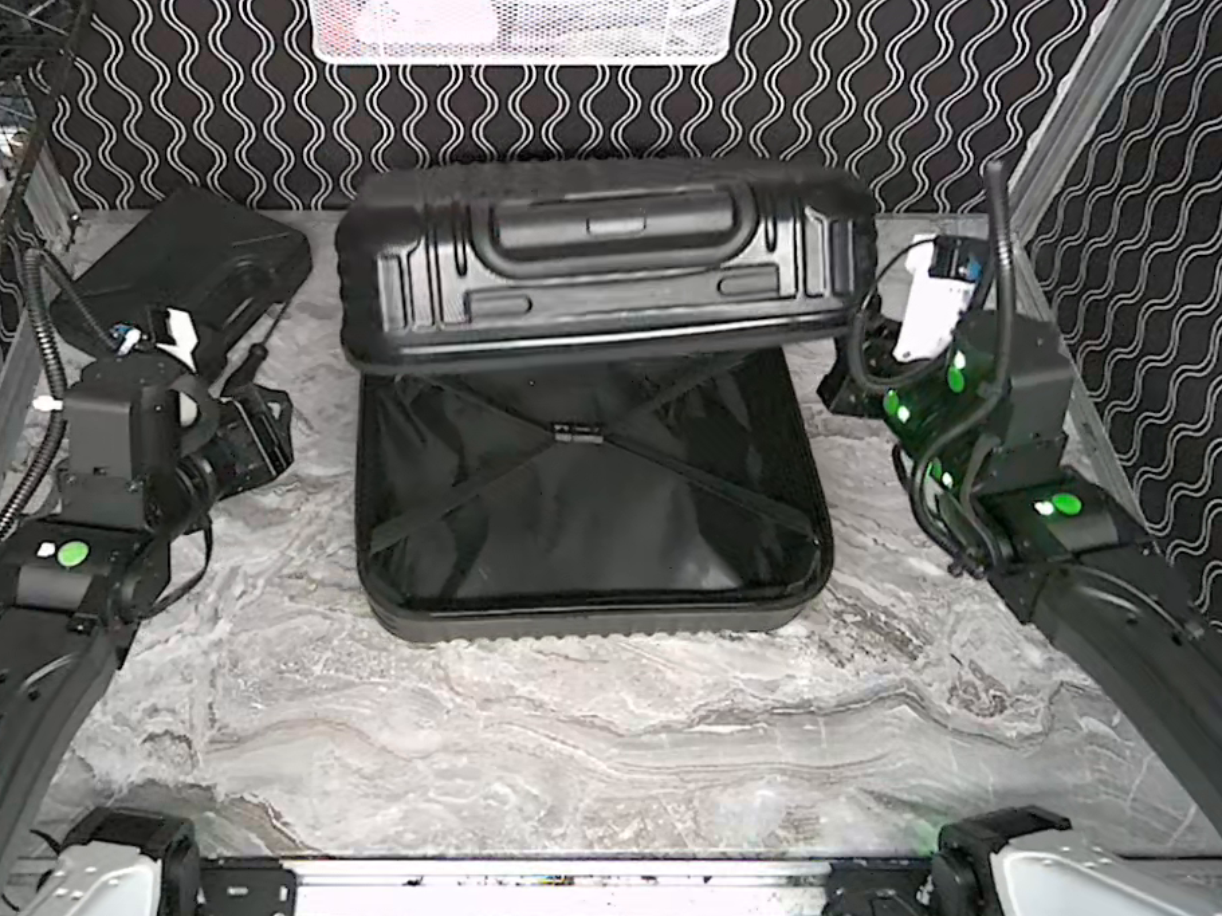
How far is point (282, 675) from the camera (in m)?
0.879
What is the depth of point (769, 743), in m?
0.844
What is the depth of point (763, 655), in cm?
89.2
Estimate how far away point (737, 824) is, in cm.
80.5
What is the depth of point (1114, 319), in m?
1.075
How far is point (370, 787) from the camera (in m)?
0.821
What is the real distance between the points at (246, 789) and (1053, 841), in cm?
59.1
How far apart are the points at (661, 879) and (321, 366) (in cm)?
58.8
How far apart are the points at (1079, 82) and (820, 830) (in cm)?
82.3
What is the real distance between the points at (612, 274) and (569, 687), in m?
0.394
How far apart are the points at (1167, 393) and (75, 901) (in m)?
1.023
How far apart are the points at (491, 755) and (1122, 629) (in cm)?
50.2
